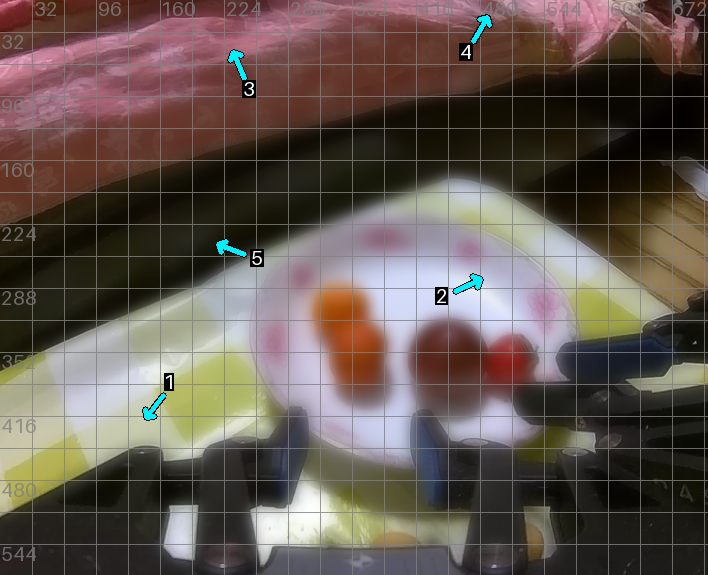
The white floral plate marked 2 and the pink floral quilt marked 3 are 22.8 cm apart.
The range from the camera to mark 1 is 22.6 cm.
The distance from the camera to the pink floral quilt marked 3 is 27.7 cm.
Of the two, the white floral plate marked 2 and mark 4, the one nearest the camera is the white floral plate marked 2.
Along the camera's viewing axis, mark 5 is 32.6 cm out.
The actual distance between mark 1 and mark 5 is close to 14.5 cm.
